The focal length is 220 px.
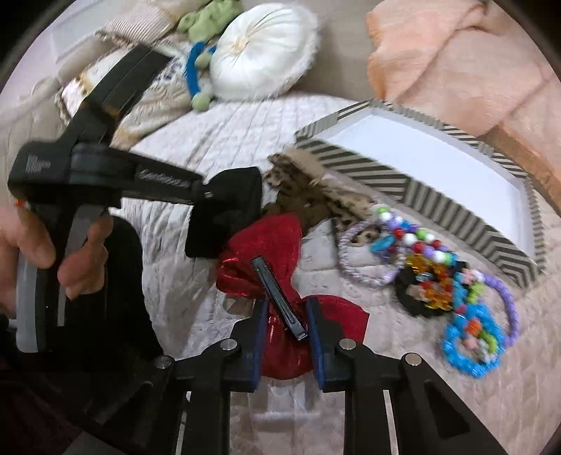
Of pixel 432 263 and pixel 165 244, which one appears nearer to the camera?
pixel 432 263

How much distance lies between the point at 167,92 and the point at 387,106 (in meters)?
0.633

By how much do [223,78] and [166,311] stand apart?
0.632 metres

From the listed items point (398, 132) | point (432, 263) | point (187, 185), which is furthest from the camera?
point (398, 132)

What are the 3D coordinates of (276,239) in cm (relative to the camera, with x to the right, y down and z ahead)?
(-0.3, -0.5, 13.1)

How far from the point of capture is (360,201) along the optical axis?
16.3cm

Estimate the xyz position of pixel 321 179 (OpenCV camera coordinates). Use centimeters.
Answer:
(3.7, -6.5, 19.3)

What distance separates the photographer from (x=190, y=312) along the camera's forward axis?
0.530 ft

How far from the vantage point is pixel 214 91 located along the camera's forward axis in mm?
531

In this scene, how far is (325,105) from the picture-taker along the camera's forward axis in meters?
0.398

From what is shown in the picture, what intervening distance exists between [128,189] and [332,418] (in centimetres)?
16.8

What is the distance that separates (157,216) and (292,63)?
0.467m

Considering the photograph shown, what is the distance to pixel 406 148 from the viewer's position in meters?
0.253

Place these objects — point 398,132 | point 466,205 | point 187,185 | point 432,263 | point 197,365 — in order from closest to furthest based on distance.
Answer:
point 197,365 → point 187,185 → point 432,263 → point 466,205 → point 398,132

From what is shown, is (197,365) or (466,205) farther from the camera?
(466,205)

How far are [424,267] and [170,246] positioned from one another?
0.235m

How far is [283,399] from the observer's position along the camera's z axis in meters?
0.113

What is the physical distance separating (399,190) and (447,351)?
152mm

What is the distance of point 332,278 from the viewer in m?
0.158

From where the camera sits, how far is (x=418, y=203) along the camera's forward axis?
17.5cm

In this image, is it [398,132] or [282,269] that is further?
[398,132]

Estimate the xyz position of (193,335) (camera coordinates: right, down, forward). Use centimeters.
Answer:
(-7.0, 6.8, 15.0)

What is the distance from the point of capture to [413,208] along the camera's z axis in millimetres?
186
